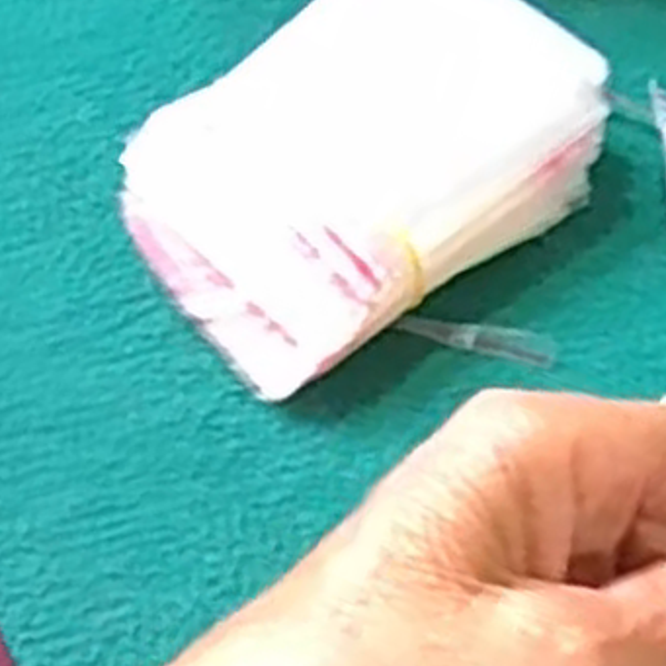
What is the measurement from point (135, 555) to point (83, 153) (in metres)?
0.127

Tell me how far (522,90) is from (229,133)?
77 mm

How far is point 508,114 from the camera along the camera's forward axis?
14.73 inches

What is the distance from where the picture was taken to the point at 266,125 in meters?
0.365

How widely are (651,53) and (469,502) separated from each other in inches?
9.48

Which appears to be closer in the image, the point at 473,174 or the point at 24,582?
the point at 24,582

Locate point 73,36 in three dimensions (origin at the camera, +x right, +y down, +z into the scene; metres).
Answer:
(-0.077, -0.088, 0.424)

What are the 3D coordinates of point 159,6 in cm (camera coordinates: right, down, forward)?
(-5.2, -9.8, 43.2)

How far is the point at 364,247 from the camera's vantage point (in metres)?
0.350

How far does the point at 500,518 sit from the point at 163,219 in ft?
0.531

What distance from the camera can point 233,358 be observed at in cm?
35.1

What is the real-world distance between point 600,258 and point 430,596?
0.607 feet

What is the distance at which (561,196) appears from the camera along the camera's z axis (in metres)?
0.385

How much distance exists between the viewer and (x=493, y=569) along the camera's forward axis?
0.735 feet

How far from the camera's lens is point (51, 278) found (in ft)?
1.220

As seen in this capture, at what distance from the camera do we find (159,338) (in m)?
0.360

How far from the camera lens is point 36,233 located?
14.96 inches

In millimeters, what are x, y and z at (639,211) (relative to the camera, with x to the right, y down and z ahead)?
(82, -32, 393)

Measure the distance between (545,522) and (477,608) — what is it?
0.022 metres
